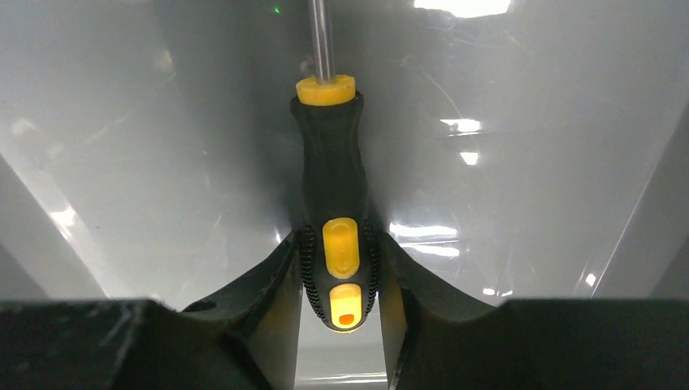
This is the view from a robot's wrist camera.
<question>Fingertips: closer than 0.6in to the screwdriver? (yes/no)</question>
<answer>No</answer>
